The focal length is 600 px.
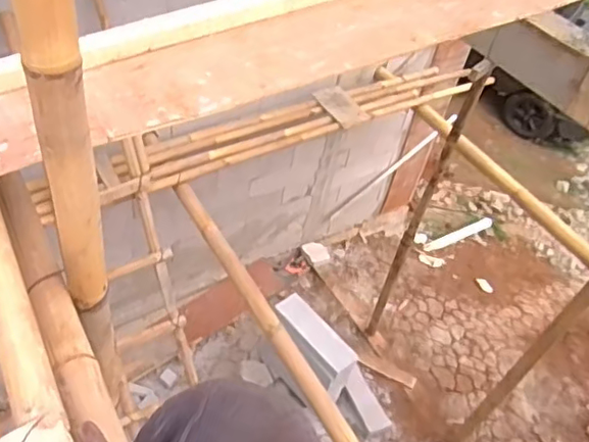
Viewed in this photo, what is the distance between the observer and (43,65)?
0.569m

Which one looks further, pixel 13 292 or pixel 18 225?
pixel 18 225

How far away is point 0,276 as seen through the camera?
2.408ft

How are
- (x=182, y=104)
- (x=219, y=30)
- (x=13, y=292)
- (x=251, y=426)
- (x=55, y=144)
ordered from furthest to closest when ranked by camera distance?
1. (x=219, y=30)
2. (x=182, y=104)
3. (x=13, y=292)
4. (x=55, y=144)
5. (x=251, y=426)

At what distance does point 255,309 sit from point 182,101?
1.954 m

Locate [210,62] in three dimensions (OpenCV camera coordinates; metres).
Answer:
(-0.153, -0.283, 1.040)

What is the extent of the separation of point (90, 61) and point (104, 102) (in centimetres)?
12.0

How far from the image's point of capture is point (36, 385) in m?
0.646

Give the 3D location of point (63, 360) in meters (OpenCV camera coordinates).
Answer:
(-0.328, 0.197, 0.817)

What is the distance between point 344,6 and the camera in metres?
1.168

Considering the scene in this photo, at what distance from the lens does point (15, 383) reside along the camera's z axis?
653 mm

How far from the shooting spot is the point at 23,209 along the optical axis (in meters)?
0.987

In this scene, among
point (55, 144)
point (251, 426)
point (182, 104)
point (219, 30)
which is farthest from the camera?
point (219, 30)

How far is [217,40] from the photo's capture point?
1083mm

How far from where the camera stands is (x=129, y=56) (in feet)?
3.357

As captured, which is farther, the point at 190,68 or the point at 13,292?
the point at 190,68

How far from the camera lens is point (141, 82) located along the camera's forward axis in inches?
38.51

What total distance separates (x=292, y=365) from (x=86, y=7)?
185.0 cm

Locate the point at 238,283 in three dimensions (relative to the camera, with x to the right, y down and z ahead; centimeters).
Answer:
(-29.2, 30.0, 293.9)

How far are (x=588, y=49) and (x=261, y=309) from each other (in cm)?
172.5

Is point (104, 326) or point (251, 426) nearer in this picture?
point (251, 426)

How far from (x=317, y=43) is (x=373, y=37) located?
0.105 m

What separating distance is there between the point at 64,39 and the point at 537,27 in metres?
2.548
